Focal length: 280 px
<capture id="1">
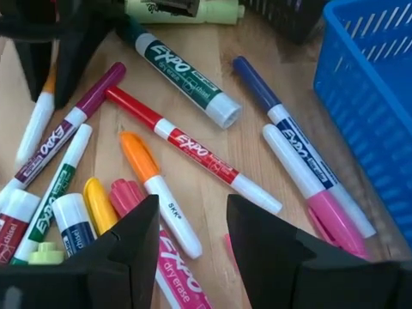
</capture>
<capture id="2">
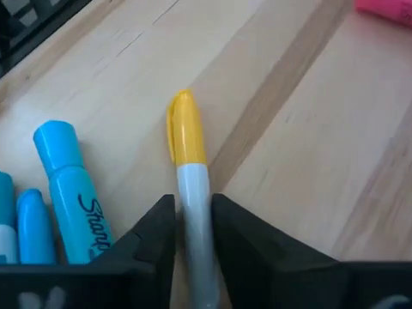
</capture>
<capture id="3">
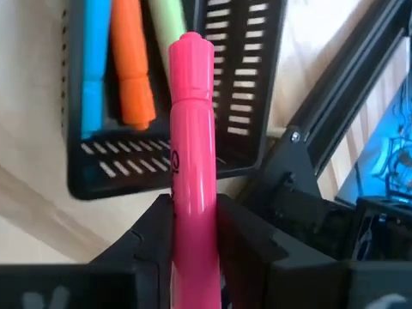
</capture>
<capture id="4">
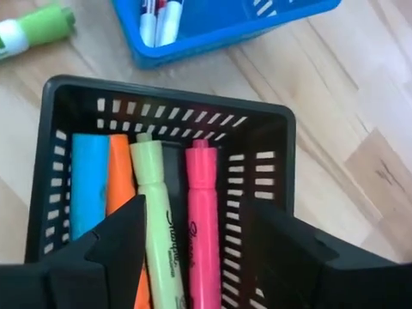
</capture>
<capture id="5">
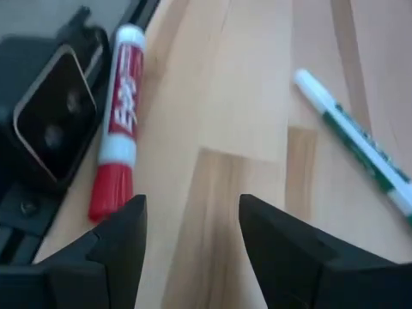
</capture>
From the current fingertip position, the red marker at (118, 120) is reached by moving 3 centimeters left, 3 centimeters up and 3 centimeters forward.
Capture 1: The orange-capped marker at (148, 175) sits 6 centimeters from the gripper's fingertips.
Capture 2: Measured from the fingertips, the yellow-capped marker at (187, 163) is 2 centimeters away.
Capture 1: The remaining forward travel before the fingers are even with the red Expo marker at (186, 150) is 7 centimeters.
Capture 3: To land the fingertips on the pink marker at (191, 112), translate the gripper 0 centimeters left, 4 centimeters up and 0 centimeters forward.
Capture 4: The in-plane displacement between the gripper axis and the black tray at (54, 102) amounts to 6 centimeters left and 4 centimeters up.
